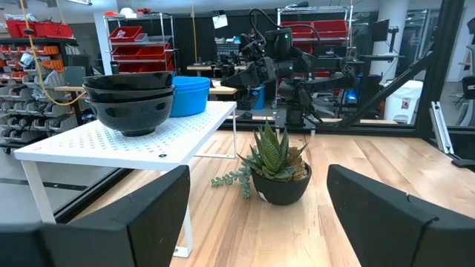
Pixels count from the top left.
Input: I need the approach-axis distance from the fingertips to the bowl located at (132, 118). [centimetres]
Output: About 19.7 cm.
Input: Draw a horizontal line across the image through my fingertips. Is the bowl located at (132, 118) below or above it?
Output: In the image, the bowl located at (132, 118) is above the fingertips.
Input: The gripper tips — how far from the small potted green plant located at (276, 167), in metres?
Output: Around 0.269 m, I'd say.
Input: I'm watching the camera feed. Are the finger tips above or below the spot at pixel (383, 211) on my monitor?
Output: The finger tips appear above the spot at pixel (383, 211) in the photo.
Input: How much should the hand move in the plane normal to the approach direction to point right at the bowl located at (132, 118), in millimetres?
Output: In the gripper's frame, pointing the fingers straight at the bowl located at (132, 118) calls for a shift of 147 mm to the left and 27 mm down.
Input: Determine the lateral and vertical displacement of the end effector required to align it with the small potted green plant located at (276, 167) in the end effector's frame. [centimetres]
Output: Go 4.6 cm to the right and 11.7 cm down.
